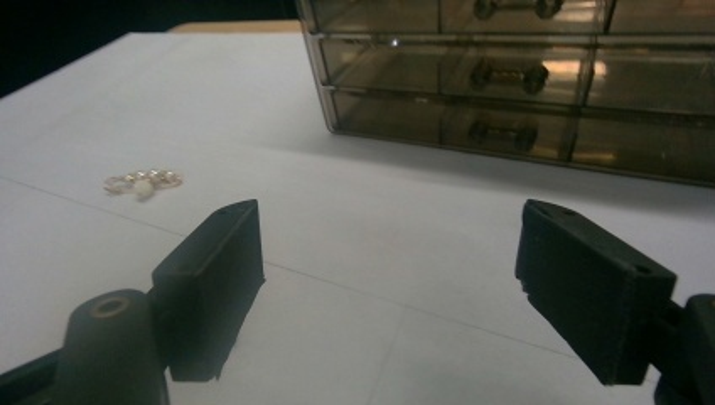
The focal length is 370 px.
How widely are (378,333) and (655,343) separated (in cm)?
10.2

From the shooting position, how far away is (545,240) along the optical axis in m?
0.086

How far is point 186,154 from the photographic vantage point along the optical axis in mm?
279

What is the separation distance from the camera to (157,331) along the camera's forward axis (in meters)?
0.067

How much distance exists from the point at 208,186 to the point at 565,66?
21.7 cm

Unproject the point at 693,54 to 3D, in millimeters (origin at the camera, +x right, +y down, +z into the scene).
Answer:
(134, -59, 146)

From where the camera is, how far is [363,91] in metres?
0.227

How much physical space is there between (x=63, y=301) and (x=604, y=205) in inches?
11.10

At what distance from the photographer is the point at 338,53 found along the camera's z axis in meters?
0.217

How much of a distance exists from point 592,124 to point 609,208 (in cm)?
4.2

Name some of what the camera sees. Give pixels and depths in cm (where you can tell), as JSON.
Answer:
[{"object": "smoky see-through drawer box", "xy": [525, 76]}, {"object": "pale bead", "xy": [144, 184], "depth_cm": 24.9}]

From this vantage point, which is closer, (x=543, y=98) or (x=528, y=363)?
(x=528, y=363)

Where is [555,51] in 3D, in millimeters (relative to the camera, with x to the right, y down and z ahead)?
(90, -68, 165)

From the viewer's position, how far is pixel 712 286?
0.468 feet

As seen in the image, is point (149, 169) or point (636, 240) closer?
point (636, 240)

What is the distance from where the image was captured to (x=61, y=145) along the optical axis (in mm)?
322

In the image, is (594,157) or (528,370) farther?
(594,157)

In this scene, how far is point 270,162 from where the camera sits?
0.252 m
